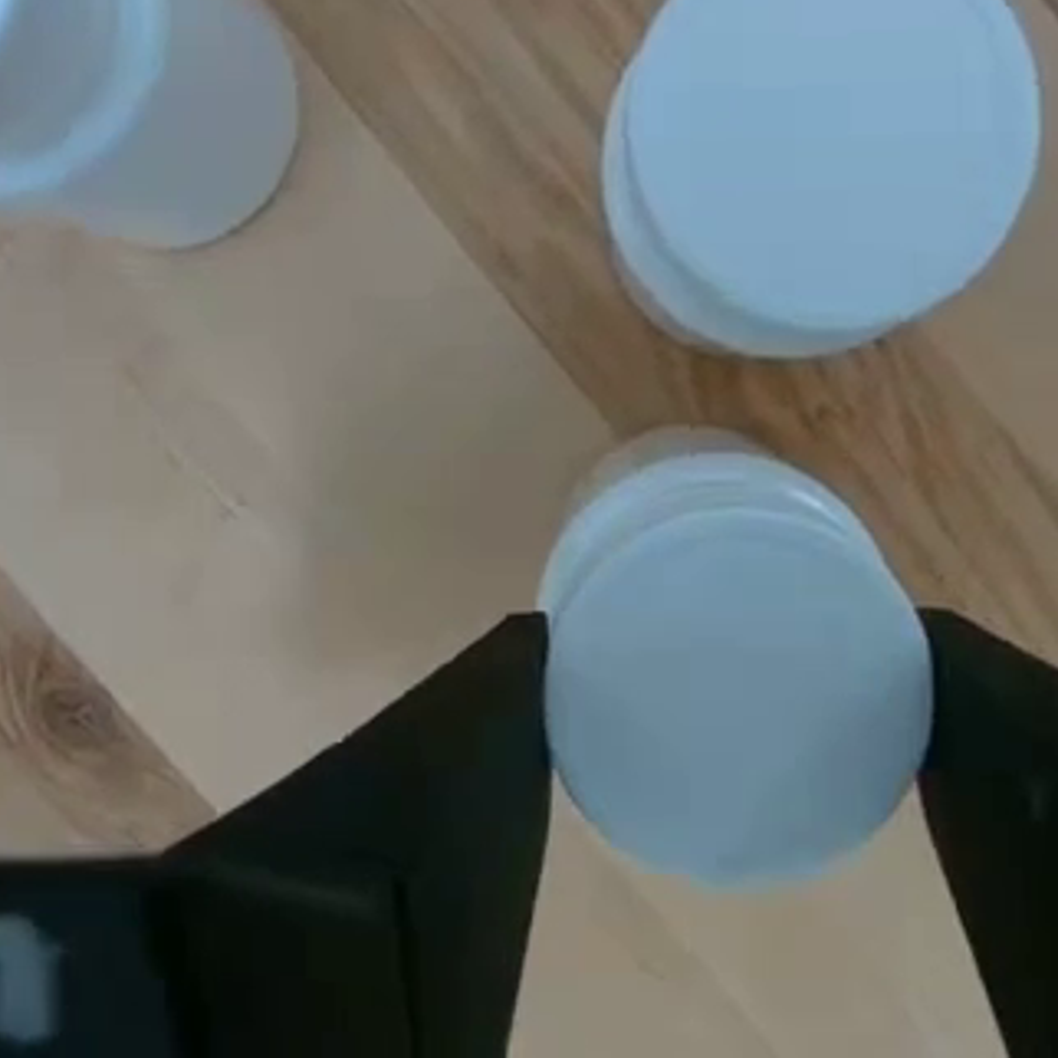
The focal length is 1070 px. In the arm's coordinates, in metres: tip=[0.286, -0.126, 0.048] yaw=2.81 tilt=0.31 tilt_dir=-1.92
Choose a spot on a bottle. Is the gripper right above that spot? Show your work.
Bottle: at (737, 681)
Where the gripper would land: (743, 661)
Offset right in the picture ≈ -0.002 m
Offset up in the picture ≈ 0.002 m
Picture right, in the arm's axes = (cos(yaw), sin(yaw)) = (cos(2.81), sin(2.81)) = (-0.946, 0.326)
Picture up, in the arm's axes = (-sin(yaw), cos(yaw)) = (-0.326, -0.946)
Move = offset right × picture right + offset up × picture up = -0.002 × (-0.946, 0.326) + 0.002 × (-0.326, -0.946) = (0.001, -0.003) m
New position = tip + move = (0.286, -0.126) + (0.001, -0.003) = (0.287, -0.129) m
Length of the move = √(0.001² + (-0.003)²) = 0.003 m
Lined up (within 0.02 m)? 0.003 < 0.02, so yes
